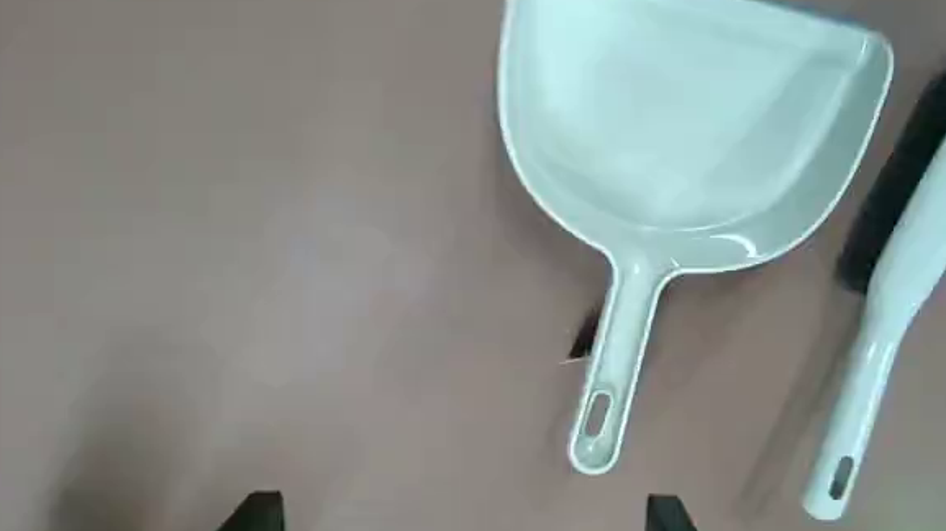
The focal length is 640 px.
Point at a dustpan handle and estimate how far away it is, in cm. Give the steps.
Location: (636, 289)
Opposite edges: (586, 472), (642, 263)
Size in the image = sqrt((642 - 586)^2 + (472 - 263)^2) = 216 px
True size: about 13.0 cm
Distance = focal length * true size / size in the image = 640 * 13.0 / 216 = 38.5 cm
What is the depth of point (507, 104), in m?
0.386
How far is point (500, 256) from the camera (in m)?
0.435
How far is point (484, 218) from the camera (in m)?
0.427
